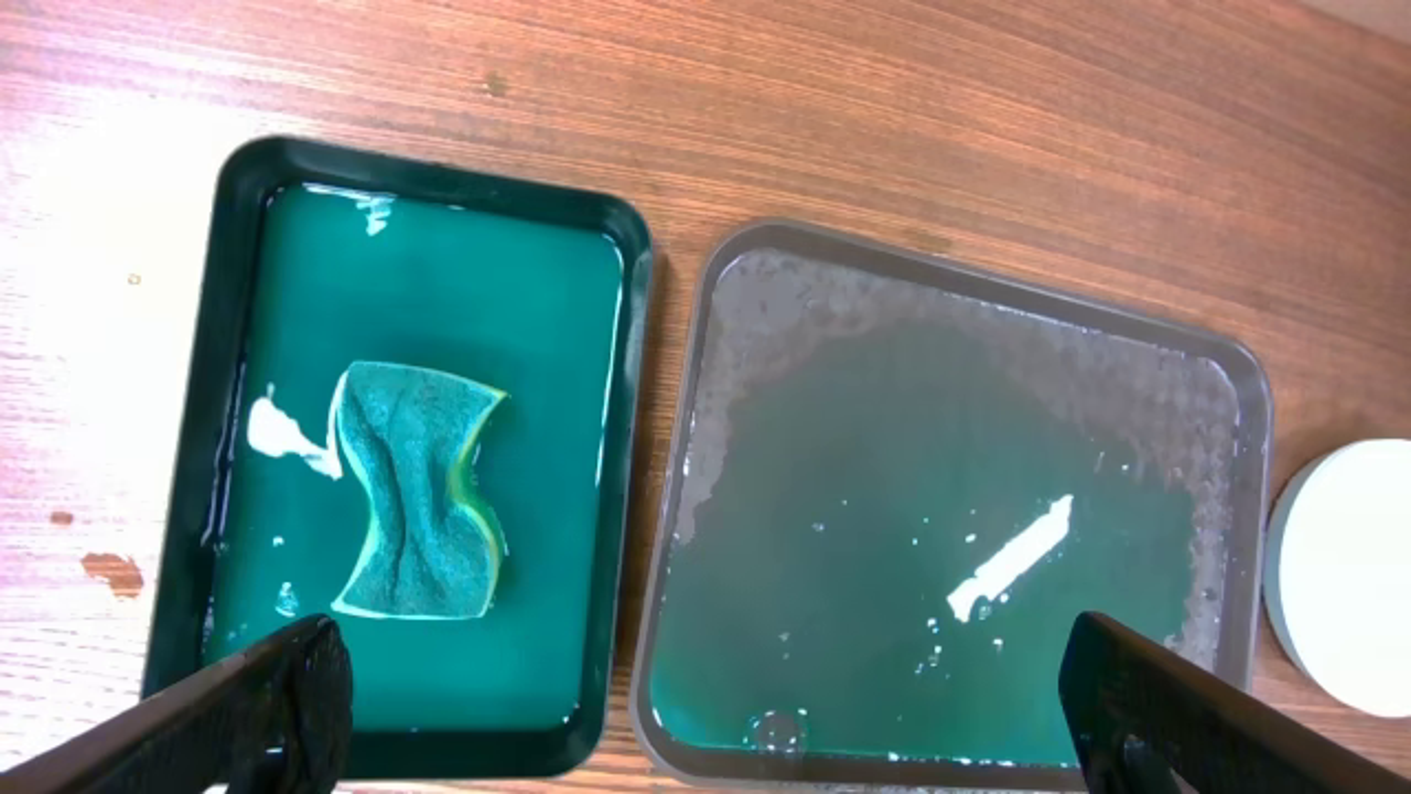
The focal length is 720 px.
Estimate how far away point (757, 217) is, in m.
0.399
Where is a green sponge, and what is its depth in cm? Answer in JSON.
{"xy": [413, 411], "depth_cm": 31.6}
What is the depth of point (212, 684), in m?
0.073
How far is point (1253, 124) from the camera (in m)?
0.503
